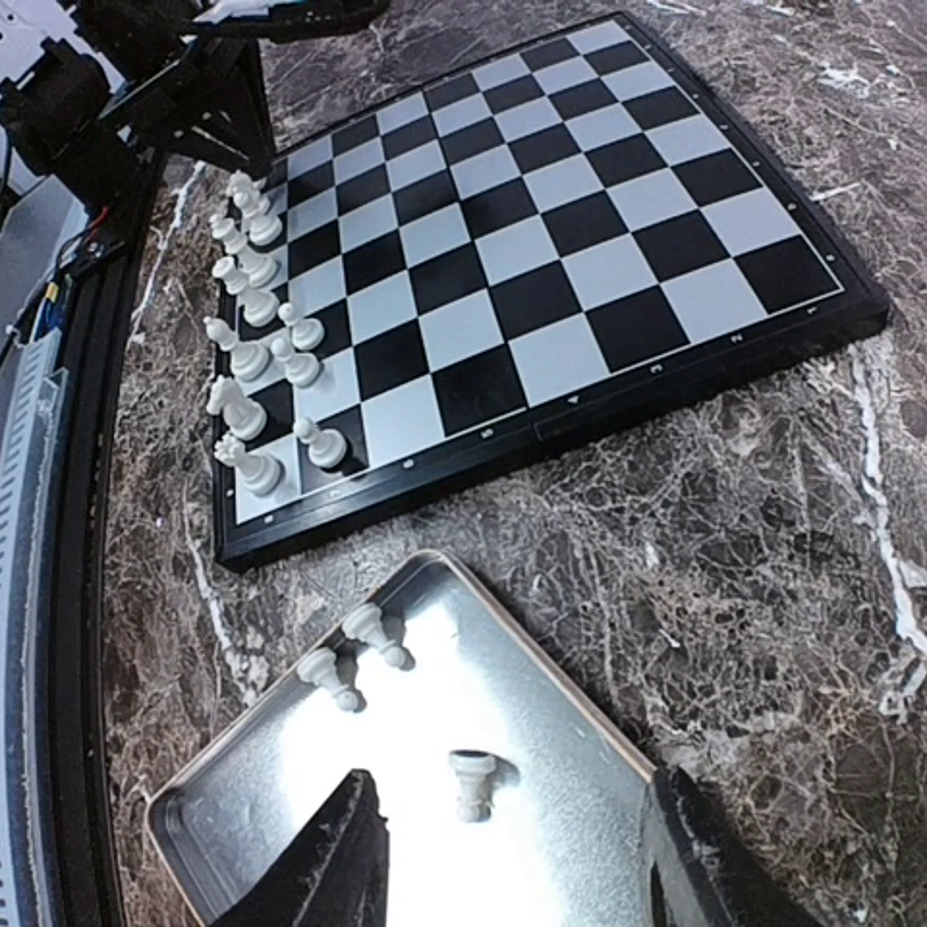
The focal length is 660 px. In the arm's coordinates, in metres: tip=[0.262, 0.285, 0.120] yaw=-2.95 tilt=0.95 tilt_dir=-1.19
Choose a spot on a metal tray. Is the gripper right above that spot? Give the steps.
Metal tray: pixel (553, 858)
Spot straight below the gripper: (610, 789)
Gap right in the image ~ -0.019 m
Gap up in the image ~ -0.022 m
Image right, in the arm's axes = (cos(yaw), sin(yaw)) = (cos(-2.95), sin(-2.95)) = (-0.982, -0.190)
Image up, in the arm's axes = (-sin(yaw), cos(yaw)) = (0.190, -0.982)
Move = gap right * image right + gap up * image up = -0.019 * (-0.982, -0.190) + (-0.022) * (0.190, -0.982) = (0.014, 0.025) m
New position = tip + move = (0.262, 0.285) + (0.014, 0.025) = (0.276, 0.310) m
Length of the move = sqrt(0.014**2 + 0.025**2) = 0.029 m
Lined up (within 0.02 m)? 0.029 >= 0.02, so no
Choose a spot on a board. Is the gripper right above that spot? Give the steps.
Board: pixel (543, 250)
Spot straight below the gripper: (610, 789)
Gap right in the image ~ -0.011 m
Gap up in the image ~ 0.208 m
Image right, in the arm's axes = (cos(yaw), sin(yaw)) = (cos(-2.95), sin(-2.95)) = (-0.982, -0.190)
Image up, in the arm's axes = (-sin(yaw), cos(yaw)) = (0.190, -0.982)
Move = gap right * image right + gap up * image up = -0.011 * (-0.982, -0.190) + 0.208 * (0.190, -0.982) = (0.050, -0.202) m
New position = tip + move = (0.262, 0.285) + (0.050, -0.202) = (0.312, 0.083) m
Length of the move = sqrt(0.050**2 + (-0.202)**2) = 0.208 m
Lined up (within 0.02 m)? 0.208 >= 0.02, so no
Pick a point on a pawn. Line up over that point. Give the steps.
Pawn: pixel (304, 367)
Spot straight below the gripper: (610, 789)
Gap right in the image ~ -0.118 m
Gap up in the image ~ 0.168 m
Image right, in the arm's axes = (cos(yaw), sin(yaw)) = (cos(-2.95), sin(-2.95)) = (-0.982, -0.190)
Image up, in the arm's axes = (-sin(yaw), cos(yaw)) = (0.190, -0.982)
Move = gap right * image right + gap up * image up = -0.118 * (-0.982, -0.190) + 0.168 * (0.190, -0.982) = (0.148, -0.143) m
New position = tip + move = (0.262, 0.285) + (0.148, -0.143) = (0.410, 0.142) m
Length of the move = sqrt(0.148**2 + (-0.143)**2) = 0.206 m
Lined up before moving (within 0.02 m)? 0.206 >= 0.02, so no
